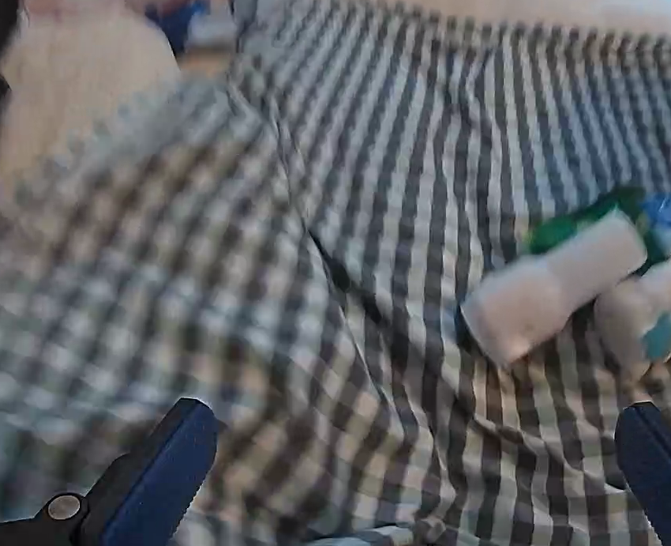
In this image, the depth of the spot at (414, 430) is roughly 8.4 inches.
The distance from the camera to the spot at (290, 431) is 6.9 inches.
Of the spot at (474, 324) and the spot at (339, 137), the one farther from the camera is the spot at (339, 137).
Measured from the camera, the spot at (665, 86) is 13.8 inches away.
